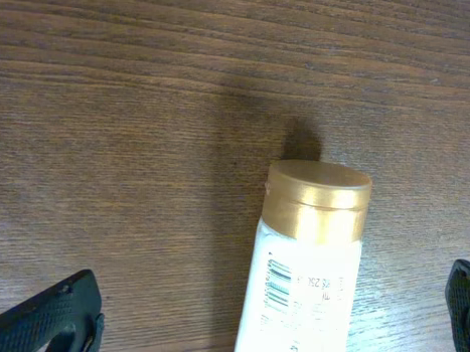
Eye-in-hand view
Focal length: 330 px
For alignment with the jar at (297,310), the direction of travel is right.
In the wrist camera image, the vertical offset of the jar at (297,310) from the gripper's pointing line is 5 centimeters down.
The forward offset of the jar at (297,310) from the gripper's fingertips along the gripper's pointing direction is 3 centimeters.
